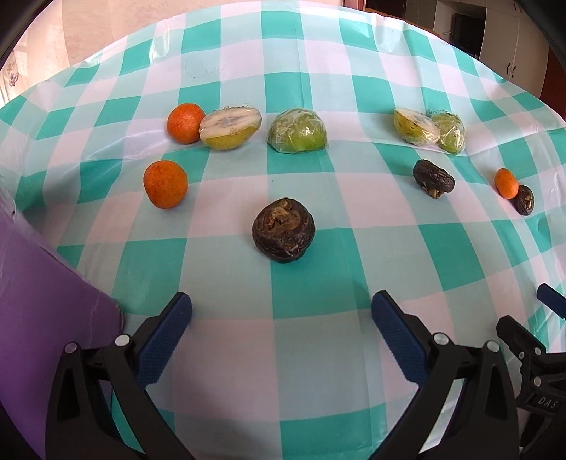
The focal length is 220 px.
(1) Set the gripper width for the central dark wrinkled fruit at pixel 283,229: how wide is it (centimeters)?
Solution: 3.4 cm
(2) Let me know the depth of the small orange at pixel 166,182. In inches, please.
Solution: 5.2 in
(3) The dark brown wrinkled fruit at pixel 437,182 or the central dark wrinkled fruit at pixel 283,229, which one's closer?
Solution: the central dark wrinkled fruit
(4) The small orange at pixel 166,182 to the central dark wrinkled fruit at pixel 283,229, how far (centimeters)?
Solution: 8.8 cm
